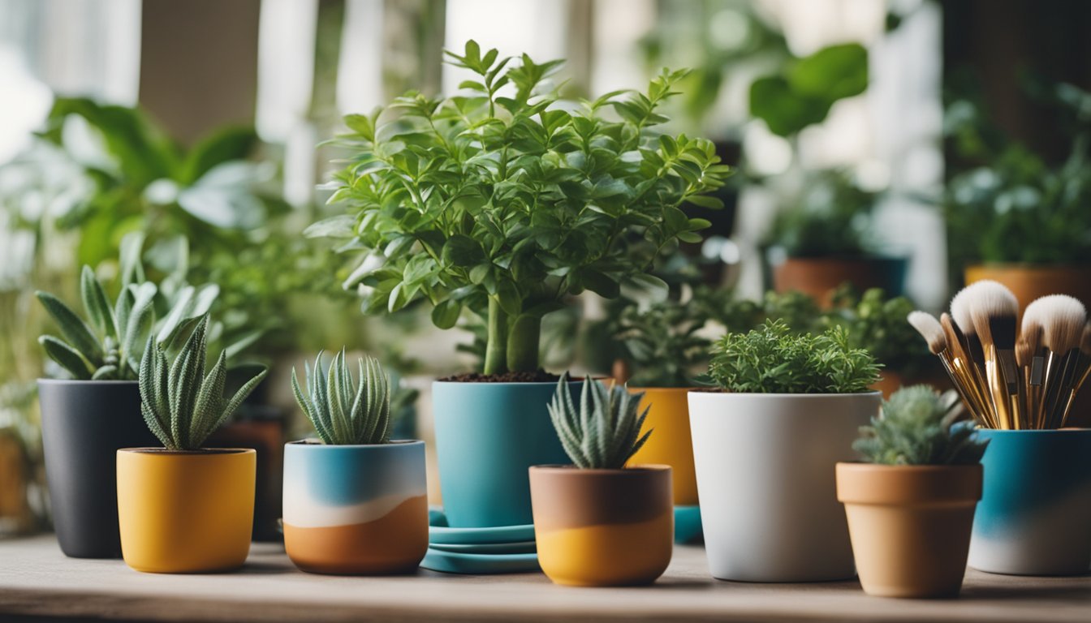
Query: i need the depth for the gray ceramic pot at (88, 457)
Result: 114.2 cm
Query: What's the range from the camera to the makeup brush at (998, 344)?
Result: 109.3 cm
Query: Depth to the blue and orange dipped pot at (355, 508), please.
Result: 105.6 cm
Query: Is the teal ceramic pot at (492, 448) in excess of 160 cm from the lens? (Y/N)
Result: N
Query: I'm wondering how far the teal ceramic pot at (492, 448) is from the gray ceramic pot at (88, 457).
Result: 28.4 cm
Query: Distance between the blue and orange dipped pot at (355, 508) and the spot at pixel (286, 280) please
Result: 41.8 cm
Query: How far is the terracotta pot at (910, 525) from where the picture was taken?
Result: 97.3 cm
